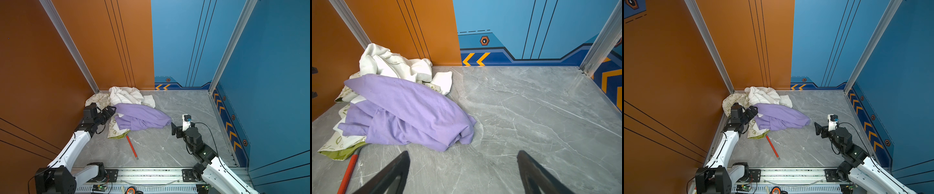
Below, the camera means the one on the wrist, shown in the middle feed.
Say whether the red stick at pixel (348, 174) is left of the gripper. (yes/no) Yes.
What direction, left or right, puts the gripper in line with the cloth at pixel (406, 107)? From what I can see, left.
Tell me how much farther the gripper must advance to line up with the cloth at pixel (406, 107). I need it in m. Something like 0.232 meters.
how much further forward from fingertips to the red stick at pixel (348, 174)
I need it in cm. About 11.2 centimeters along the axis.
